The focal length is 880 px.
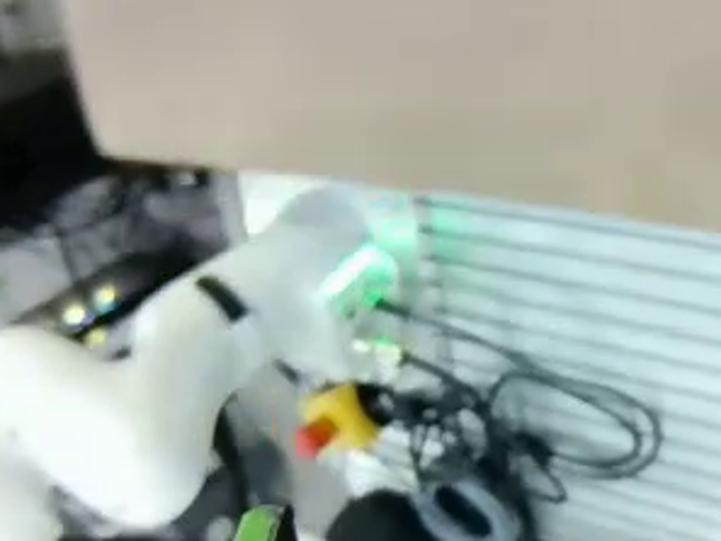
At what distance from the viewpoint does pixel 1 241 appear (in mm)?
1784

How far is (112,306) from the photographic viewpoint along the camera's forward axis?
2464mm

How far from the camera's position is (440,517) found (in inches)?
38.19

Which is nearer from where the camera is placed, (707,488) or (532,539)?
(707,488)

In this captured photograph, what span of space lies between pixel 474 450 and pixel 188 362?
345 mm

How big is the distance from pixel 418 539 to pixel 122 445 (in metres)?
0.52

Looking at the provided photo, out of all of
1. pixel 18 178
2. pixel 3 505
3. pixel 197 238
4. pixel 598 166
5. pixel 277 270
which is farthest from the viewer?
pixel 197 238

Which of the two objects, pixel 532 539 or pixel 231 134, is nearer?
pixel 231 134

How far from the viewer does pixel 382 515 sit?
111.7 cm

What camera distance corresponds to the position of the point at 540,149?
0.56 m

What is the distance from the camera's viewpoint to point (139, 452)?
673 mm

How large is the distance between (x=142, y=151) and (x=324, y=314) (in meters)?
0.24

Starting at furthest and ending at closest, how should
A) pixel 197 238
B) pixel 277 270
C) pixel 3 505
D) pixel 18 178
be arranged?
pixel 197 238, pixel 18 178, pixel 277 270, pixel 3 505

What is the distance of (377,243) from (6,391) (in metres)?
0.39

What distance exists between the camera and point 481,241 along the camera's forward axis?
81.4 cm

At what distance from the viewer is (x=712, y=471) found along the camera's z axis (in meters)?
0.76

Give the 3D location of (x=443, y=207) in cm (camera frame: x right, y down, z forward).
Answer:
(7.6, -5.9, 82.5)

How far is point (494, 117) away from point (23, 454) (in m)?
0.48

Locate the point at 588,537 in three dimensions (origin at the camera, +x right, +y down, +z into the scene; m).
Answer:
(0.242, 0.290, 0.906)

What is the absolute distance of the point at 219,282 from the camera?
0.80 m

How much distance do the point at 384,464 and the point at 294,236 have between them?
346 millimetres

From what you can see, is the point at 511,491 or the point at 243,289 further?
the point at 511,491

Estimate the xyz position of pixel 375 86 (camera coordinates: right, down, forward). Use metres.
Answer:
(0.008, -0.131, 0.623)
